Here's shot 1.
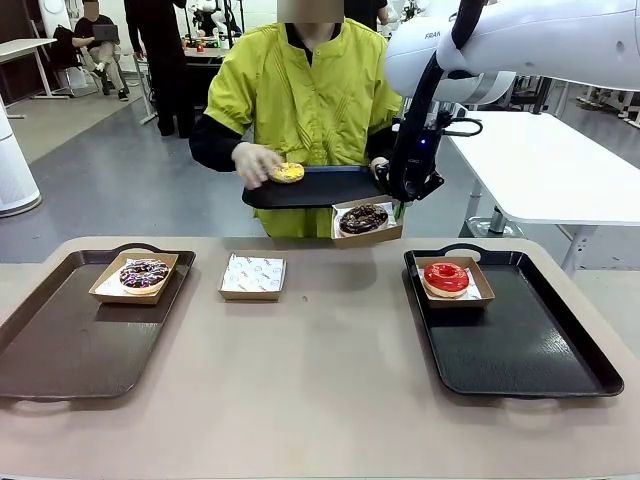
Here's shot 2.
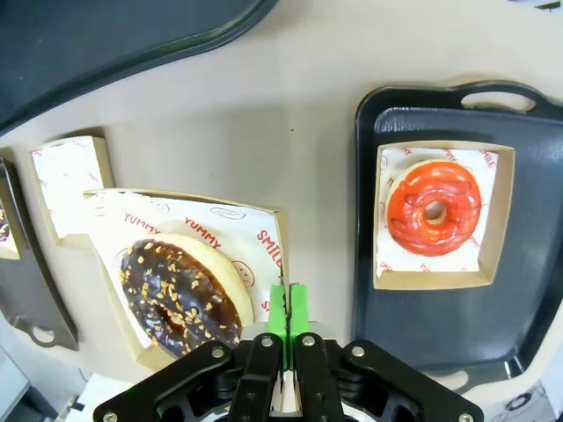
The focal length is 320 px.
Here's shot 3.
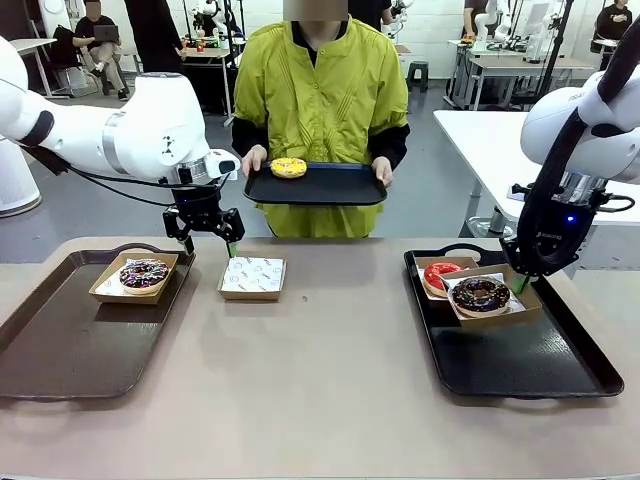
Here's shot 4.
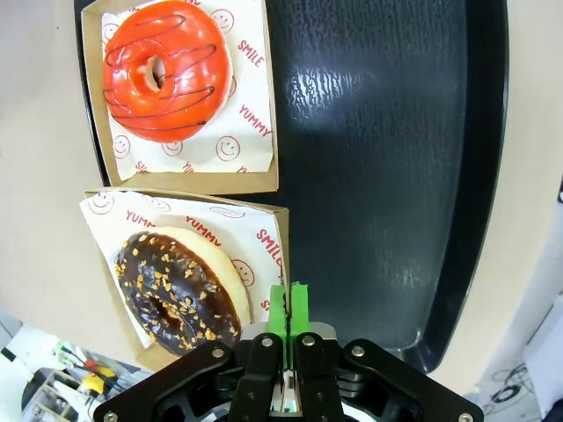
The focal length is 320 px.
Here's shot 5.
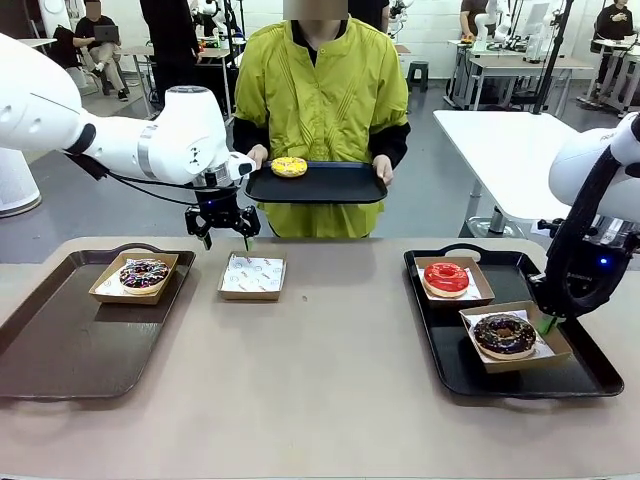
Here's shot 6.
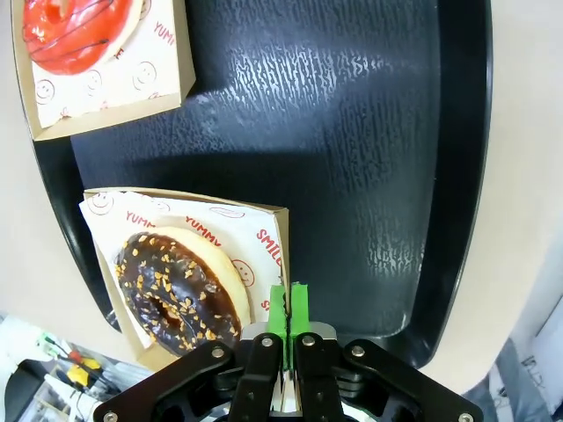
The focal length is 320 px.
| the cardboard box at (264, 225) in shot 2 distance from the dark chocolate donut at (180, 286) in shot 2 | 5.1 cm. |
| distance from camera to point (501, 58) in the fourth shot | 13.8 cm. |
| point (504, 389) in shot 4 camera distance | 156.2 cm. |
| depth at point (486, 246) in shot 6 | 18.3 cm. |
